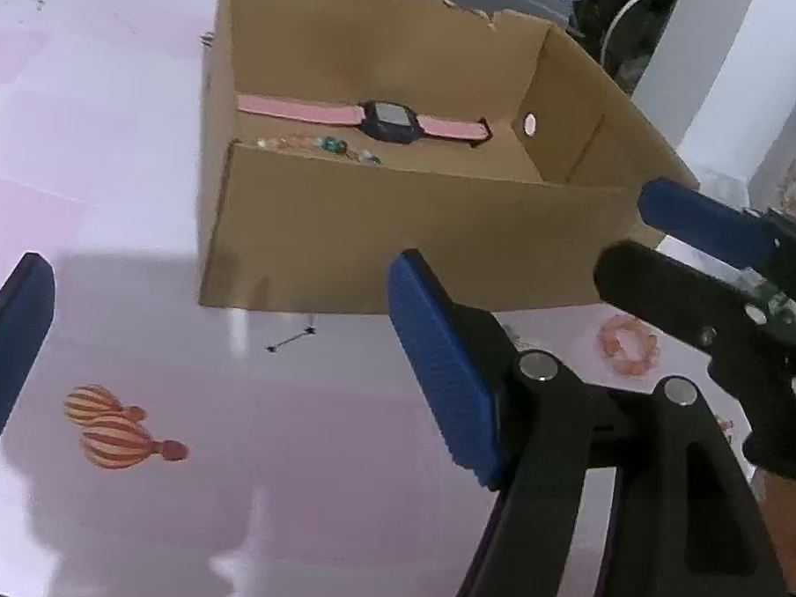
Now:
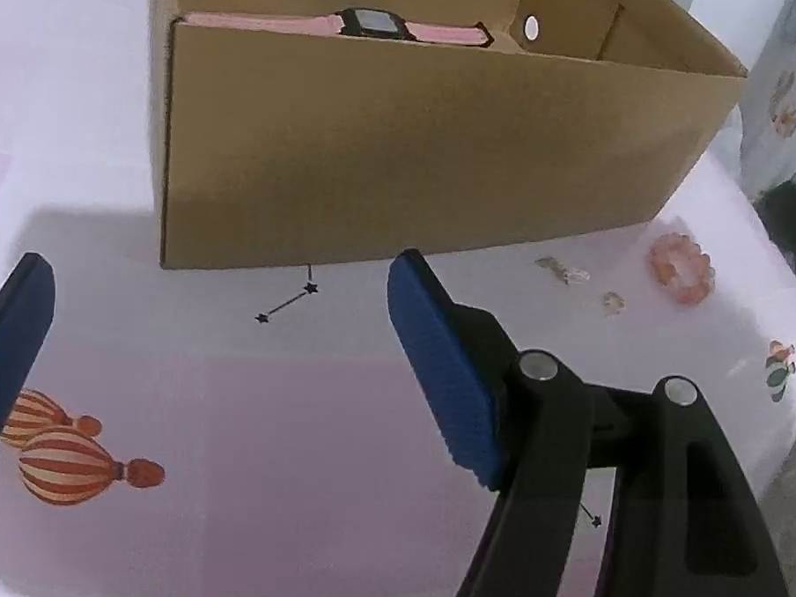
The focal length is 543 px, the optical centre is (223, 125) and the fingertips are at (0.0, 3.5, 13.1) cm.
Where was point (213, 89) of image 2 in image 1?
[264, 191]
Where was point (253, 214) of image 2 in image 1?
[275, 273]
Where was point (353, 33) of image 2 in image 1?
[370, 132]
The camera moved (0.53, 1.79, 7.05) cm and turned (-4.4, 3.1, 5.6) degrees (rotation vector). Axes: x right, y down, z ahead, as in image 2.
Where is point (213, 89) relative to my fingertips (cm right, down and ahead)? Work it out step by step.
Same point in image 1: (264, 191)
Lens distortion: small
Corrected for the turn = (264, 191) rotated by (4.4, -3.1, -5.6) degrees = (239, 146)
Parallax in y = 146 − 89 = 57 px
Pixels from centre = 146 − 125 = 21 px
Depth = (focal length × move down − pixels from centre × move ahead) / parallax = (543 × 1.79 − 21 × 7.05) / 57 = (971.97 − 148.05) / 57 = 823.92 / 57 = 14.5 cm
Right of the camera = (x − centre x) × depth / focal length = (213 − 223) × 14.5 / 543 = -0.3 cm
Down from the camera = (y − centre y) × depth / focal length = (89 − 125) × 14.5 / 543 = -1.0 cm
Offset = (right, down, depth) − fingertips = (-0.3, -1.0, 14.5) − (0.0, 3.5, 13.1) = (-0.3, -4.5, 1.4) cm
Between the fingers? no
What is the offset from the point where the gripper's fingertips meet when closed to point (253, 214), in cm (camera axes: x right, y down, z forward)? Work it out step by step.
Same point in image 1: (275, 273)
Lens distortion: too large to triangulate
Depth ≈ 19.2 cm
Right of the camera = (x − centre x) × depth / focal length = (253 − 223) × 19.2 / 543 = 1.1 cm
Down from the camera = (y − centre y) × depth / focal length = (214 − 125) × 19.2 / 543 = 3.1 cm
Offset = (right, down, depth) − fingertips = (1.1, 3.1, 19.2) − (0.0, 3.5, 13.1) = (1.1, -0.4, 6.1) cm
Between the fingers? no
